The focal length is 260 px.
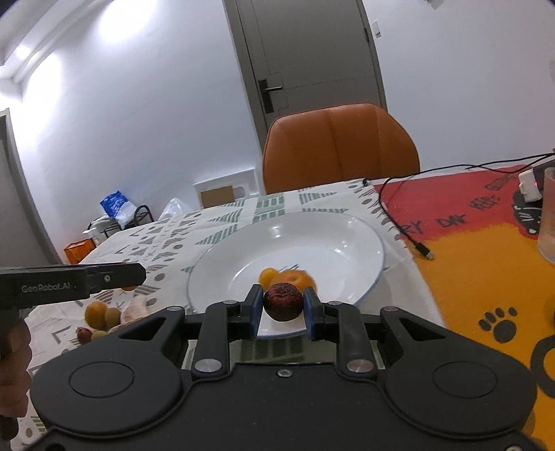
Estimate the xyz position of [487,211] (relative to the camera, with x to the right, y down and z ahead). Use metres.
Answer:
(0.315, -0.028, 0.313)

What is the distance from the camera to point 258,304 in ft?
0.365

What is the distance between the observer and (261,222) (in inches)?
13.77

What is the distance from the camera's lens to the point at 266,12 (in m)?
1.239

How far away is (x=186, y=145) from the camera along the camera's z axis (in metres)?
1.662

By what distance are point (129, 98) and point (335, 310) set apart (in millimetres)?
2067

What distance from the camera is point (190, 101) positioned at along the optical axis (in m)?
1.523

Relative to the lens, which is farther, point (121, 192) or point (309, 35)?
point (121, 192)

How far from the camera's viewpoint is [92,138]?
5.222ft

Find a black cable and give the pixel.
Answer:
[422, 248]

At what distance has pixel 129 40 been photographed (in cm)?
126.7

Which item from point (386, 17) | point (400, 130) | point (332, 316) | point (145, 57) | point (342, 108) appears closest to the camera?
point (332, 316)

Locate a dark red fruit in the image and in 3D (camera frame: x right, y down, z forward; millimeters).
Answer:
(283,301), at (-1, 34, 119)

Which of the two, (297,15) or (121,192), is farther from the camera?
(121,192)

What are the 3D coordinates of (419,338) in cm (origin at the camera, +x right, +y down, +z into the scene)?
(4.4, 3.6, 7.2)

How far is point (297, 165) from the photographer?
2.414 feet

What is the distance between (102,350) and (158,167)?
1.963 metres

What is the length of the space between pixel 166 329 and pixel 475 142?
3.381ft

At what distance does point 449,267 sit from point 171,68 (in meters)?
1.896
